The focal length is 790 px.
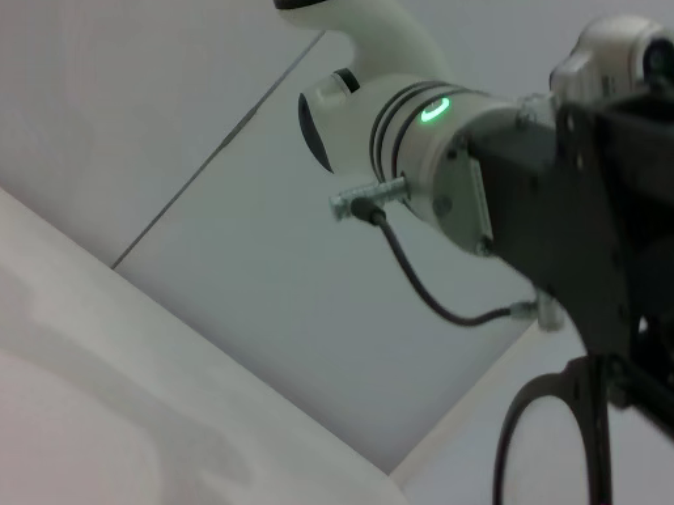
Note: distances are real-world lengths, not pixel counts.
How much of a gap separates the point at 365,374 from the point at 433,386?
0.08 m

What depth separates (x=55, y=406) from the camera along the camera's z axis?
0.45m

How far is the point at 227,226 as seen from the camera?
0.76 m

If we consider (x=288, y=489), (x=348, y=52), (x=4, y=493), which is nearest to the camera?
(x=4, y=493)

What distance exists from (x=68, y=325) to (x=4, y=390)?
132 millimetres

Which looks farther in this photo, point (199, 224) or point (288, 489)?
point (199, 224)

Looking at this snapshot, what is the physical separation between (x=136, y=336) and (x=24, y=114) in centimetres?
22.1

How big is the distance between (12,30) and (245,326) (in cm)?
33.5

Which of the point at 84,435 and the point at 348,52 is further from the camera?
the point at 348,52

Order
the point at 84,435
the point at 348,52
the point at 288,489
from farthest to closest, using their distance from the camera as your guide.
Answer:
the point at 348,52 → the point at 288,489 → the point at 84,435

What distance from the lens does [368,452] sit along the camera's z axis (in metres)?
0.86

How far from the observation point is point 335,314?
2.639 ft

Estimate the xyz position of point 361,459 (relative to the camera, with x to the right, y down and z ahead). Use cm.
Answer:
(2.7, 22.0, 84.5)

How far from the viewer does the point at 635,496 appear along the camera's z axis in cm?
63.7

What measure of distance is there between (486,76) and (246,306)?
0.32 meters

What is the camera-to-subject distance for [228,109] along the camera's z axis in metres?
0.72

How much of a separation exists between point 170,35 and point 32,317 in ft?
0.96

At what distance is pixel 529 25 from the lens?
0.75m

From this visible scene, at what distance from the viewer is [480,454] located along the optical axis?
79.1 cm

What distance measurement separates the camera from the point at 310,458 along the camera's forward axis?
72.1 cm

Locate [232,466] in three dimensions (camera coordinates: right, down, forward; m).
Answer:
(-0.074, 0.152, 0.570)

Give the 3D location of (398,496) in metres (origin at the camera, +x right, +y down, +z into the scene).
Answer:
(0.064, 0.254, 0.829)
